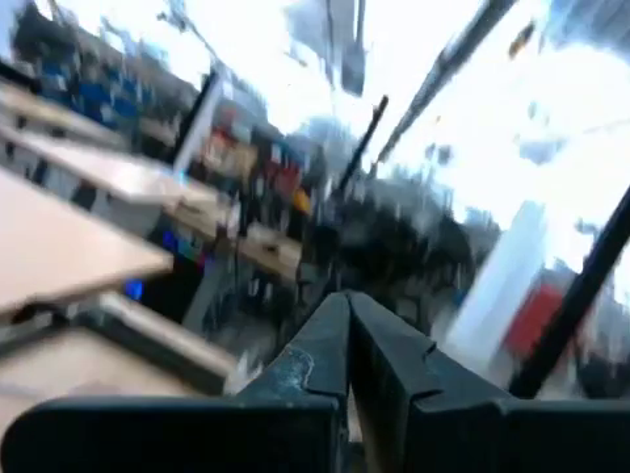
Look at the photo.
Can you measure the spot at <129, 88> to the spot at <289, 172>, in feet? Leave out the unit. 6.5
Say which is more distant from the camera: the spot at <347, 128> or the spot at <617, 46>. spot at <347, 128>
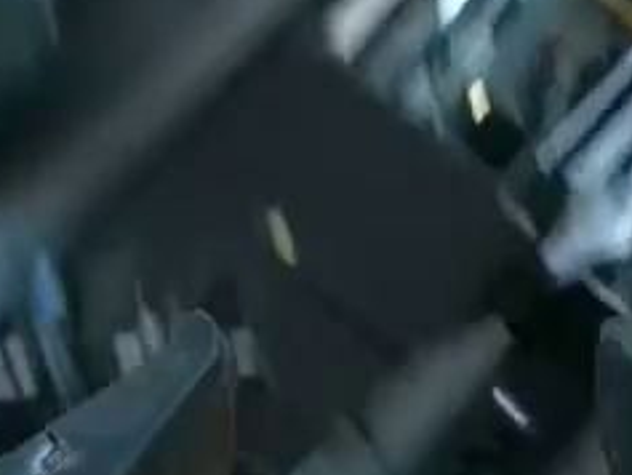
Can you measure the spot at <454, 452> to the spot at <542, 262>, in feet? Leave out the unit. 3.2
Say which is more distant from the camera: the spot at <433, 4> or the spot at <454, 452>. spot at <433, 4>
